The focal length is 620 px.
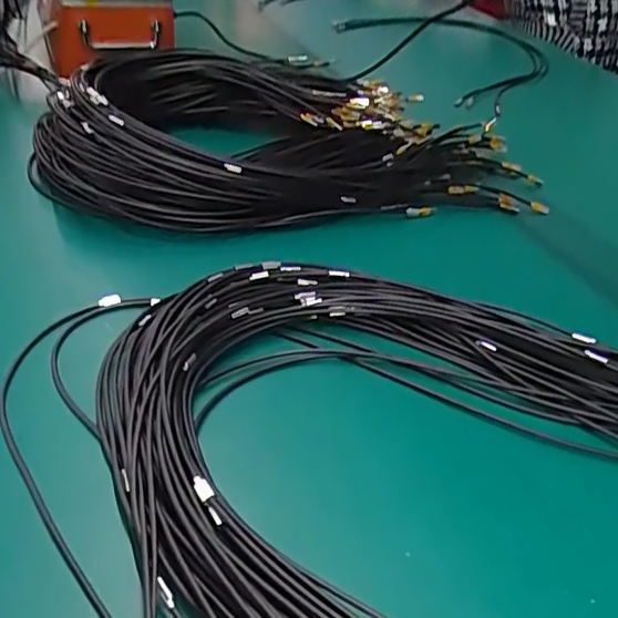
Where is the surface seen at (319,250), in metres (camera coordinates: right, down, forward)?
(0.011, -0.062, 0.655)

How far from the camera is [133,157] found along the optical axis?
58.1 centimetres

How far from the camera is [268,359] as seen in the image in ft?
1.559

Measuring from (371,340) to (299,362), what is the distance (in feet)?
0.208

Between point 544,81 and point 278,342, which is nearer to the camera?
point 278,342

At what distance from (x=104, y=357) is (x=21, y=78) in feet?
1.882

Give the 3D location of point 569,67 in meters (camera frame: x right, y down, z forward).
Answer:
(0.596, -0.553, 1.414)

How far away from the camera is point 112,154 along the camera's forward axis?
0.579 meters

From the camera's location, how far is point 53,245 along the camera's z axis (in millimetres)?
680

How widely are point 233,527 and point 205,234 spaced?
0.337m

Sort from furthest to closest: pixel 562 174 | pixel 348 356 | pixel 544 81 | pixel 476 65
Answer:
pixel 562 174 > pixel 544 81 > pixel 476 65 > pixel 348 356

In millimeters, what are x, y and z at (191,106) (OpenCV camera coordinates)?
(-143, -246, 752)

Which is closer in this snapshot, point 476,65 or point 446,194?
point 446,194

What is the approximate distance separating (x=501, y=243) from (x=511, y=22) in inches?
40.03

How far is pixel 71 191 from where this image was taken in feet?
2.074

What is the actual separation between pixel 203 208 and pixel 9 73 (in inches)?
18.59

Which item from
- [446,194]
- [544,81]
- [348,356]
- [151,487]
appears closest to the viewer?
[151,487]

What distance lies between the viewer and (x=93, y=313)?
1.642ft

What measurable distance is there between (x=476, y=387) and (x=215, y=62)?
52.3 cm

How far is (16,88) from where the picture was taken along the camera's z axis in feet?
2.806

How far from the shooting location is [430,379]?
0.477 meters

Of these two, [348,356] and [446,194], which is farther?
[446,194]

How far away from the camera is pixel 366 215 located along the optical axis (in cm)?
65.4
